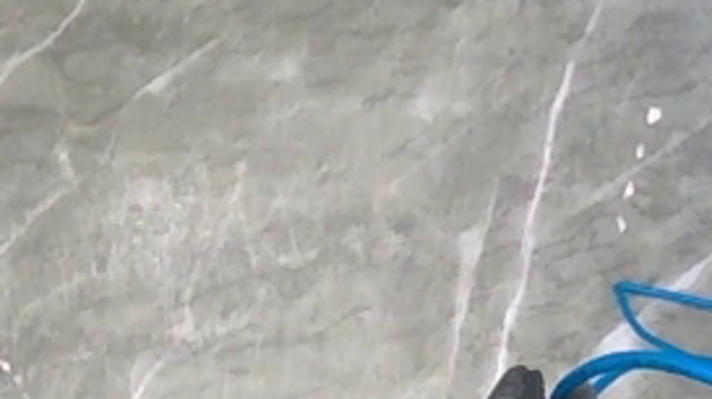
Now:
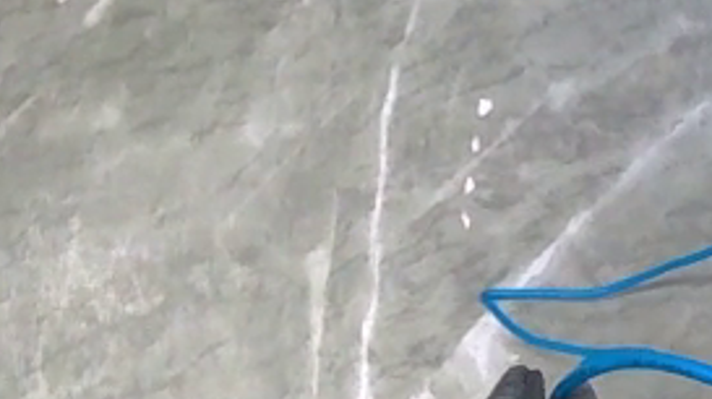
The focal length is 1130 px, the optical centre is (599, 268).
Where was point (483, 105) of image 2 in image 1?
[653, 114]
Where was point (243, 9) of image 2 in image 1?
out of view
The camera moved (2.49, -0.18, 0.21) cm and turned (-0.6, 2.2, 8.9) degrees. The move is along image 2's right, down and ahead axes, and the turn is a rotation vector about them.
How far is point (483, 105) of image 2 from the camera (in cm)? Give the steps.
Match in image 1: (653, 114)
Lens distortion: small
Corrected for the turn = (653, 114) rotated by (0.6, -2.2, -8.9) degrees = (584, 99)
Shift in x = 584 − 483 = 101 px
Pixels from centre = 584 − 599 = -15 px
Depth = (focal length × move right − pixels from centre × move ahead) / shift = (1130 × 2.49 − (-15) × 0.21) / 101 = (2813.7 − (-3.15)) / 101 = 2816.85 / 101 = 27.9 cm
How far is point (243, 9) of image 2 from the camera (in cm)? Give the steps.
Match in image 1: out of view, so can't triangulate
Estimated depth ≈ 28.3 cm
